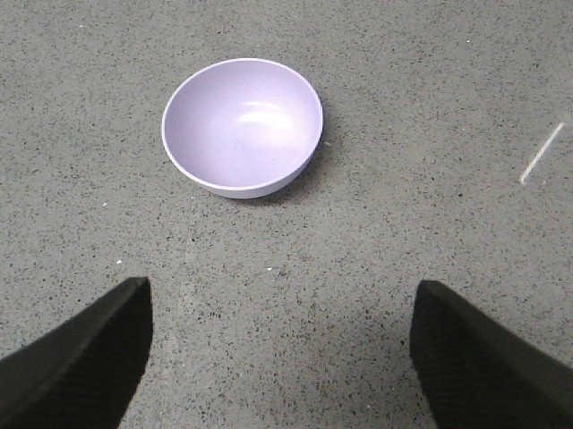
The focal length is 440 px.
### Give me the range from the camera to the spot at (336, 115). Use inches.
About 17.1 in.

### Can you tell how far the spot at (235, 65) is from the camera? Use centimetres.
Close to 39.8 cm.

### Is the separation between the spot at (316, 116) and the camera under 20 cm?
No.

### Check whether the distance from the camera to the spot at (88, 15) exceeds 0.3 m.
Yes.

